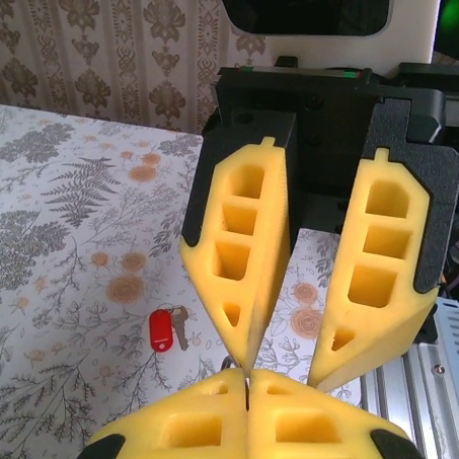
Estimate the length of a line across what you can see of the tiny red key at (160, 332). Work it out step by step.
Real size ≈ 4.4 cm
Edge pixels: (159, 310), (162, 352)
Size in the image = √((162 - 159)² + (352 - 310)²) = 42 px
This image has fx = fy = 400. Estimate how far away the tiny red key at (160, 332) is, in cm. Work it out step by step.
Depth = focal length · real size / size in the image = 400 · 4.4 / 42 = 41.9 cm
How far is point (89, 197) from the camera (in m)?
0.54
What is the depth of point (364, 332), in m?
0.10
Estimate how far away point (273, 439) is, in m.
0.06
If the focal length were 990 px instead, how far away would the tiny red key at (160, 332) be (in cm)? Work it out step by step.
Depth = focal length · real size / size in the image = 990 · 4.4 / 42 = 103.7 cm
